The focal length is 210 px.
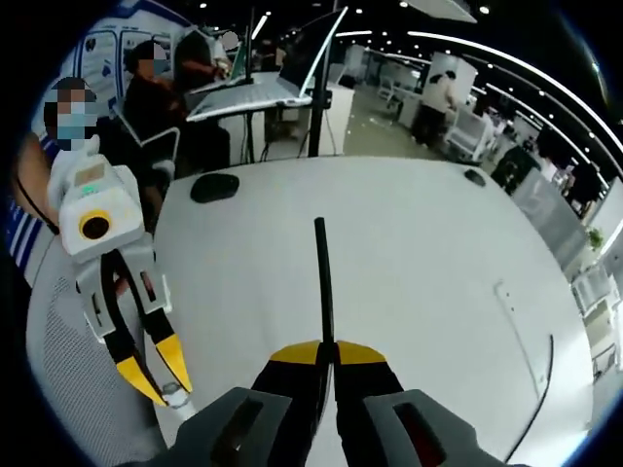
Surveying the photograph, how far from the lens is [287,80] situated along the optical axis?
416 millimetres

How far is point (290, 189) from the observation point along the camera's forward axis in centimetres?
38.3

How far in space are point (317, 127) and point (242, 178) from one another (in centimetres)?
31.0

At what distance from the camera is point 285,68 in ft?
1.467

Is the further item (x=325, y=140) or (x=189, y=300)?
(x=325, y=140)

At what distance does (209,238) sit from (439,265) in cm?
37.9

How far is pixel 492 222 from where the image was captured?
439mm

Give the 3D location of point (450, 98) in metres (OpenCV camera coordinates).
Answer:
(1.875, -2.080, 2.002)

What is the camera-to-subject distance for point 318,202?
1.204ft

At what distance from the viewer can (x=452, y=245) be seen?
0.348 meters

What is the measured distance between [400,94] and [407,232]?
437.4 centimetres

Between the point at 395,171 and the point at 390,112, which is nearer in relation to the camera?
the point at 395,171

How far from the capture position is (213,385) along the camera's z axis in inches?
6.34

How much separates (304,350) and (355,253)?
22.8 centimetres

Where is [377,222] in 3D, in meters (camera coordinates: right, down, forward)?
(0.100, -0.035, 0.356)

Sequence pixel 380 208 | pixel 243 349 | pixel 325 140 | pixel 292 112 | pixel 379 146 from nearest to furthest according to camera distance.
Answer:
pixel 243 349 → pixel 380 208 → pixel 325 140 → pixel 292 112 → pixel 379 146

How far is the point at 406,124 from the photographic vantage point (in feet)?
10.286
